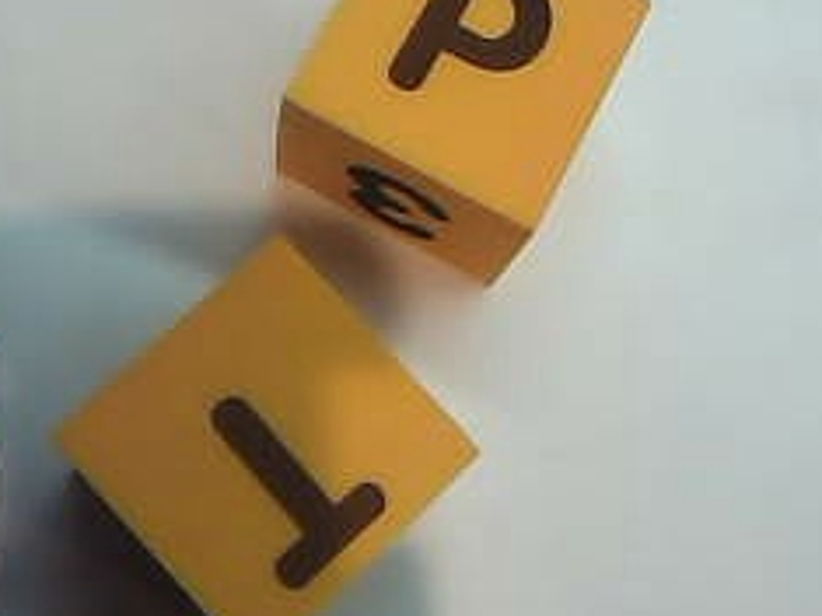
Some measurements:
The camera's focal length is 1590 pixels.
Q1. For a loop over y counting up from 0 in top-left-origin pixel coordinates, which is reached first, the yellow block seen at 264,449 or the yellow-orange block seen at 442,99?
A1. the yellow-orange block

Q2. If the two vertical halves of the frame changed places, would the yellow block seen at 264,449 be found to the left of the centre line?
A2. no

Q3. If a laser pointer's dot moved from the yellow block seen at 264,449 to the yellow-orange block seen at 442,99 on a screen displaying this picture, would it travel right or left?
A3. right

Q4. Cutting away the image from the bottom up, is the yellow-orange block seen at 442,99 gone before the yellow block seen at 264,449?
A4. no

